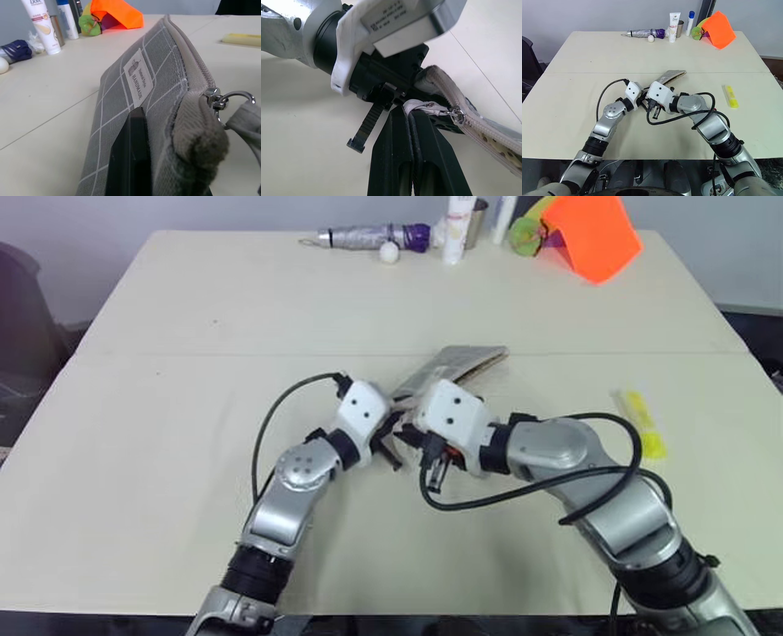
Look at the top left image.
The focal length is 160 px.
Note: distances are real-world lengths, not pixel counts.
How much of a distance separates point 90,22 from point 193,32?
1.067 feet

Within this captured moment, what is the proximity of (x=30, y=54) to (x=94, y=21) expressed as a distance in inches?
8.77

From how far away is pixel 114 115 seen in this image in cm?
13.5

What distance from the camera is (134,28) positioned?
552mm

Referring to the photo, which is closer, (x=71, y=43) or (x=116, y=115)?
(x=116, y=115)

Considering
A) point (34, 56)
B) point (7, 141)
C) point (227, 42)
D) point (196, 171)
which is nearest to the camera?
point (196, 171)

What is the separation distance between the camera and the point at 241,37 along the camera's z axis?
325 mm

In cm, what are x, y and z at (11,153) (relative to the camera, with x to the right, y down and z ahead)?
(-12.9, 5.9, 17.3)

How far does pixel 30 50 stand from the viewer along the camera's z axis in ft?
1.494

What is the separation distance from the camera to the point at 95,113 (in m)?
0.182

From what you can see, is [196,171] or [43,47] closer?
[196,171]

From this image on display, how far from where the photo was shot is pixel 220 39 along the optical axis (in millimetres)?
363

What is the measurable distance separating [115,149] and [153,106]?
33mm

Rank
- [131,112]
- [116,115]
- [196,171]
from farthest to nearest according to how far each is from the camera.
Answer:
[116,115] > [131,112] > [196,171]

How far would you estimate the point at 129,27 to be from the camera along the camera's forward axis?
54.7cm

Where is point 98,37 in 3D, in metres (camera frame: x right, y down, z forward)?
(-0.103, -0.201, 0.526)

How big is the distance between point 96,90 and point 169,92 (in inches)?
7.49

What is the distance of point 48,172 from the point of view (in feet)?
0.473

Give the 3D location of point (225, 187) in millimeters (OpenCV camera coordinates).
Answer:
(66, 61, 111)

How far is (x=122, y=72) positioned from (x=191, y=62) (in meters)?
0.083

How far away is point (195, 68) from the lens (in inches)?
3.32

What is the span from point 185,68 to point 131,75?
0.210 ft

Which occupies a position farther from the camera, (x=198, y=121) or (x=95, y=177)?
(x=95, y=177)
